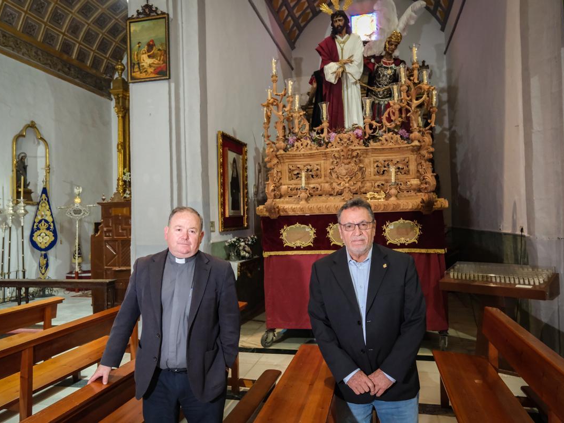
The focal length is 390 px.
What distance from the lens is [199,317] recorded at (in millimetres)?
2245

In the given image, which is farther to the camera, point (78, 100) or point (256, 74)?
point (78, 100)

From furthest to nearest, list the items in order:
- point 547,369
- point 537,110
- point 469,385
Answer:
point 537,110 > point 469,385 > point 547,369

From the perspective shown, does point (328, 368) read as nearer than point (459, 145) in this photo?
Yes

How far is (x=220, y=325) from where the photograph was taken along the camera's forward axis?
237 cm

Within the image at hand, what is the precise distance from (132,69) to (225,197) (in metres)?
2.35

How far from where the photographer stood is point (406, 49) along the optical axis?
11.4 metres

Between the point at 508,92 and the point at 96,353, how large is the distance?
6105 millimetres

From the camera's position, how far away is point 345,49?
6.67 metres

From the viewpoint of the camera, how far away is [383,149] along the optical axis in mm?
5505

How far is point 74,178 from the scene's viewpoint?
1103cm

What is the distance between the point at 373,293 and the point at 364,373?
460 mm

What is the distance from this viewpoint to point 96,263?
30.8 ft

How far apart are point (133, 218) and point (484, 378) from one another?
4.62 meters

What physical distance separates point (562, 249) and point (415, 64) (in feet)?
9.35

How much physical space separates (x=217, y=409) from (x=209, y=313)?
21.5 inches

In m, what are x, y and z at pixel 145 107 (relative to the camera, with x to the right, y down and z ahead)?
(-1.95, -1.48, 5.58)

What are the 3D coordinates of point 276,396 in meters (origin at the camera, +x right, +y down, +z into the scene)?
(-0.04, 1.15, 2.44)

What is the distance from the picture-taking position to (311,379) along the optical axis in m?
2.69

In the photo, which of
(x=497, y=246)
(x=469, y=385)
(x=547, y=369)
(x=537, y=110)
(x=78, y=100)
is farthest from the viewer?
(x=78, y=100)

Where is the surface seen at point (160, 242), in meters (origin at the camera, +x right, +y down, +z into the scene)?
(-1.70, 0.43, 5.50)

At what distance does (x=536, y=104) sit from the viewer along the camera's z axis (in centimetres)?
444

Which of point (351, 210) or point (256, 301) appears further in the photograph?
point (256, 301)
